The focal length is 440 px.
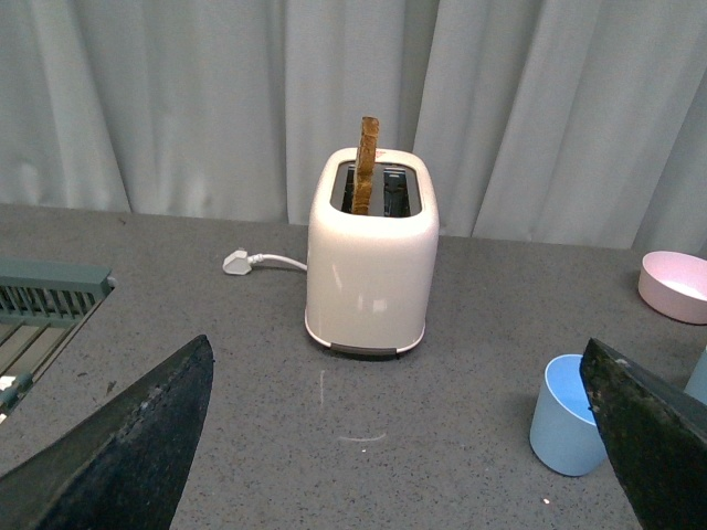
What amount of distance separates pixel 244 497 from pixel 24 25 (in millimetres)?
680

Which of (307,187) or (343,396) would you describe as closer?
(343,396)

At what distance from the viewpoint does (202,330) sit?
516 mm

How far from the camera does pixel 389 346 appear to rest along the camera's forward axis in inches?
18.71

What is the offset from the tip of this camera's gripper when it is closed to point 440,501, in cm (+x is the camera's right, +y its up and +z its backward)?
(6.1, -17.1, -25.9)

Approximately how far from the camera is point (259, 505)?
0.350 m

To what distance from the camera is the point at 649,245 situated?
2.419 ft

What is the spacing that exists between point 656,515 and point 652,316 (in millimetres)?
619

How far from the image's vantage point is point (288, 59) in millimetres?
595

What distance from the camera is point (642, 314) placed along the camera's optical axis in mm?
593

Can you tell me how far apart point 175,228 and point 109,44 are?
10.74 inches

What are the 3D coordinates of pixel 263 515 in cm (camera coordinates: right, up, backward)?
(-7.0, -19.2, -34.4)

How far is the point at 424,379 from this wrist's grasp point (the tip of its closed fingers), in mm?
388

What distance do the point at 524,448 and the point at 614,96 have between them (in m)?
0.489

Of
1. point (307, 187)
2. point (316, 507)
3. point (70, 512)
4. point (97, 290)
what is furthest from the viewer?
point (307, 187)

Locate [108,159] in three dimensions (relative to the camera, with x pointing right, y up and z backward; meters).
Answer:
(-0.390, 0.179, -0.699)

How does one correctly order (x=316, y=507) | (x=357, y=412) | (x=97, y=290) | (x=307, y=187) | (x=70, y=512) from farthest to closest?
(x=307, y=187) → (x=97, y=290) → (x=357, y=412) → (x=316, y=507) → (x=70, y=512)

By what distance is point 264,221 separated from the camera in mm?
754

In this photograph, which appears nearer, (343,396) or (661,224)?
(343,396)

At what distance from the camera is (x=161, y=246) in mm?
666

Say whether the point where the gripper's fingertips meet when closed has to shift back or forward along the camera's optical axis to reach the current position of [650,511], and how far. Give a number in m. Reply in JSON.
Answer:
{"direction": "back", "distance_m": 0.022}

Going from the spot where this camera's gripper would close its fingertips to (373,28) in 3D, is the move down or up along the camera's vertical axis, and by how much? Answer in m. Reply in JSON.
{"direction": "up", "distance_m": 0.334}

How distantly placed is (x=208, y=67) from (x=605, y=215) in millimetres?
644

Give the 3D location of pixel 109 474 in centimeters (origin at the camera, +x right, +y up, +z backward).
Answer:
(-3.6, -3.0, -6.4)

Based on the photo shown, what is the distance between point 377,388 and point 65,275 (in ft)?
1.460

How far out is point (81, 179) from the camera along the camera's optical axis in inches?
28.45
